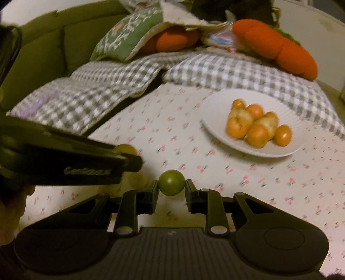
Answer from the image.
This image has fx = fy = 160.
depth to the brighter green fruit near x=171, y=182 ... 13.6 centimetres
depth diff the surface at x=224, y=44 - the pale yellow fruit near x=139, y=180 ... 28.6 centimetres
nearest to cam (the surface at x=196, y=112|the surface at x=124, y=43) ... the surface at x=196, y=112
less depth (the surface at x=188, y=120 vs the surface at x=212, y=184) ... the surface at x=212, y=184
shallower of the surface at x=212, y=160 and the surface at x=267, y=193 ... the surface at x=267, y=193
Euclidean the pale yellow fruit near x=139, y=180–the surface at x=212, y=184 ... 11.1 centimetres
